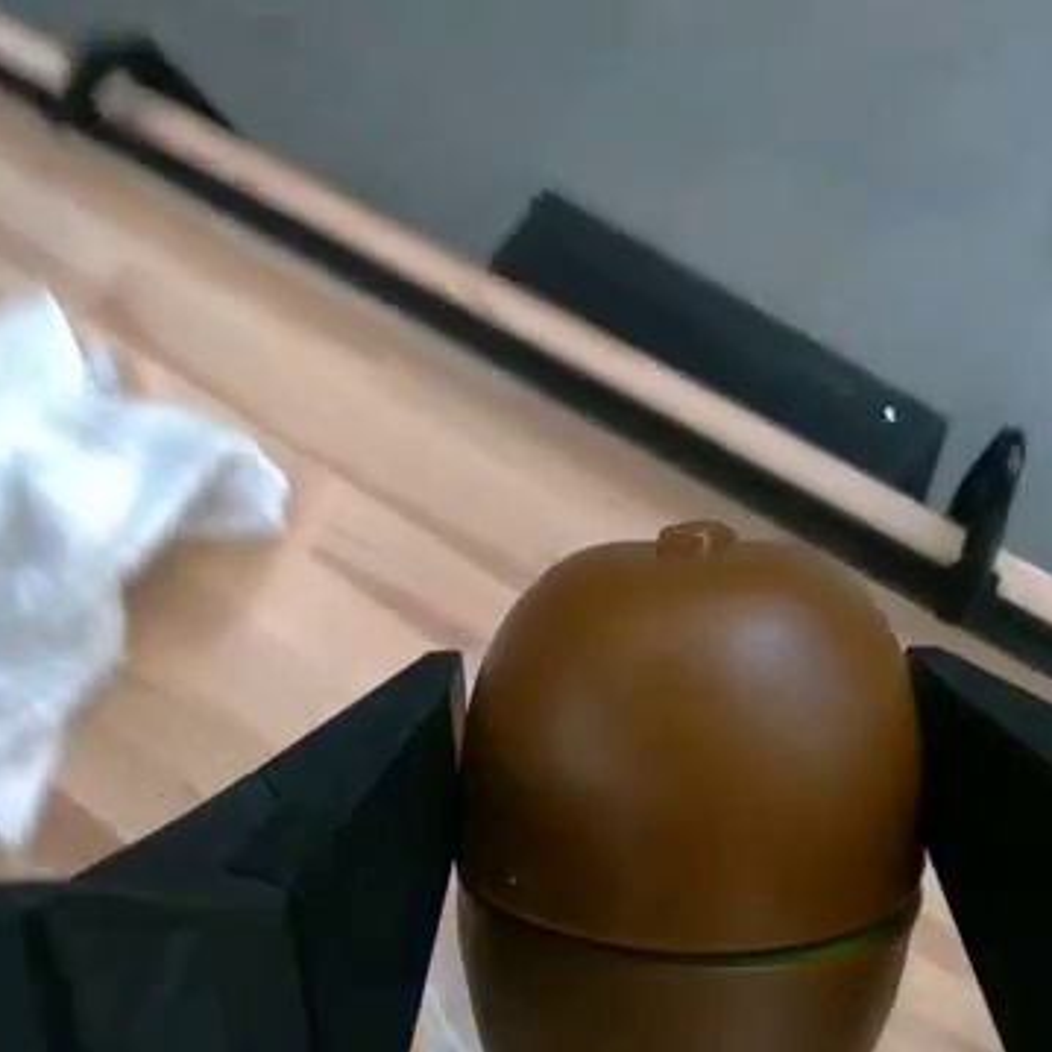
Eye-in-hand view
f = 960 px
<question>Width of the brown egg-shaped kiwi near [693, 728] please.
(A) 4.4 cm (B) 3.0 cm (C) 1.4 cm (D) 2.1 cm</question>
<answer>(A)</answer>
